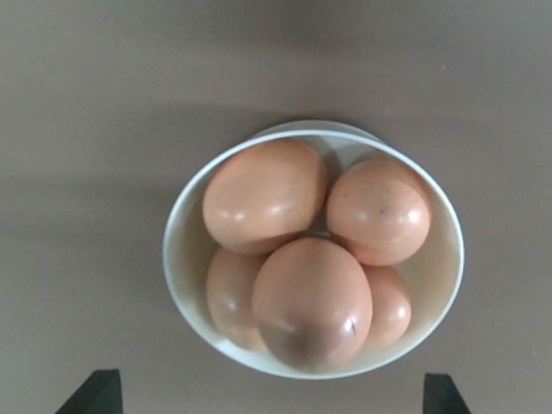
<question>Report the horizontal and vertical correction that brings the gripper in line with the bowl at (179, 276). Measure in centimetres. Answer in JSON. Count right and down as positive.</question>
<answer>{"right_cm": -4.4, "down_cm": -2.2}</answer>
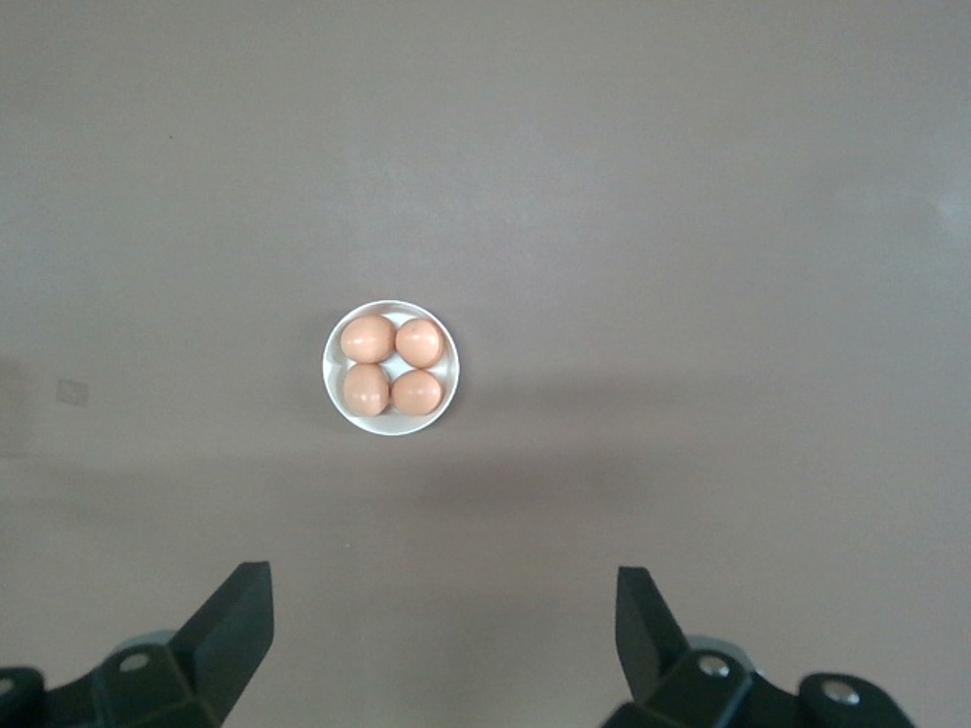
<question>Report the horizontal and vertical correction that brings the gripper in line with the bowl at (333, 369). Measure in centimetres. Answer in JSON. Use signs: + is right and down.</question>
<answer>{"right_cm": -12.5, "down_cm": -1.5}</answer>
